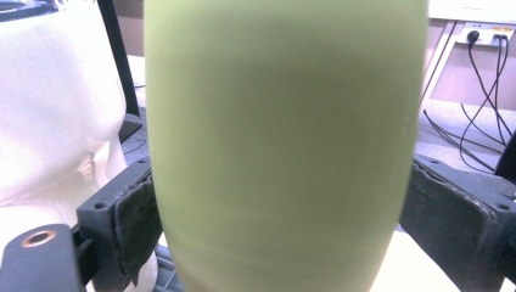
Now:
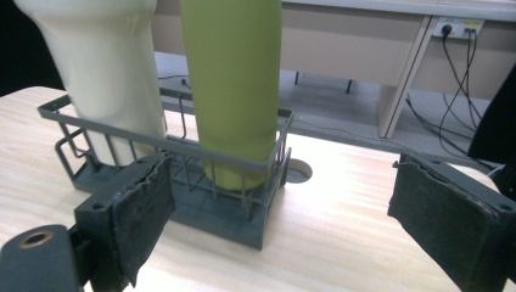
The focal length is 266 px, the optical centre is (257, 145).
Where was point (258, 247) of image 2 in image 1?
out of view
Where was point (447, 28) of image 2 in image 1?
[474, 34]
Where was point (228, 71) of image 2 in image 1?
out of view
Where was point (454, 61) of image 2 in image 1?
[480, 70]
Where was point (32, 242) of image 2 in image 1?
on the gripper
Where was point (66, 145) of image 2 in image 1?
hidden
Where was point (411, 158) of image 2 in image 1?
on the gripper
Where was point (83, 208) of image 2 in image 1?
on the gripper
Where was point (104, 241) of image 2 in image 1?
on the gripper
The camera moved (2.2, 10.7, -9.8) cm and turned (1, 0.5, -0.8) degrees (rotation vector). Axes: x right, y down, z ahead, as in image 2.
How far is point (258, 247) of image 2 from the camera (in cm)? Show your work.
Match in image 1: out of view, so can't triangulate
Depth: about 24.6 cm
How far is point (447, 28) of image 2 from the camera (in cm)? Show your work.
Match in image 1: (474, 34)
Lens distortion: small
Corrected for the turn = (474, 34) rotated by (-1, -0.5, 0.8) degrees = (470, 43)
Shift in x = 470 - 447 = 23 px
Pixels from centre = 470 - 257 = 213 px
Depth = (focal length * move right - pixels from centre * move ahead) / shift = (266 * 2.2 - 213 * (-9.8)) / 23 = (585.2 - (-2087.4)) / 23 = 2672.6 / 23 = 116.2 cm
